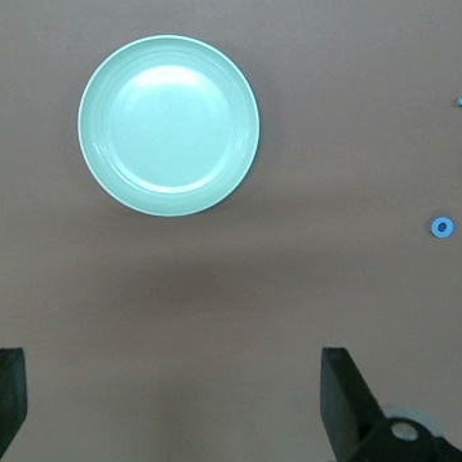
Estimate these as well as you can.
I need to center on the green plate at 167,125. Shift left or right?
Left.

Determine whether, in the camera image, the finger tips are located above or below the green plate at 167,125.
Below.

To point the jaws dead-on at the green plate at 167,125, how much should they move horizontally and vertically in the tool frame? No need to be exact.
0.04 m to the left and 0.08 m up.

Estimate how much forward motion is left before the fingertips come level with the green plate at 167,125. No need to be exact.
About 0.41 m.

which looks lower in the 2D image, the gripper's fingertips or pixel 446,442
Pixel 446,442.

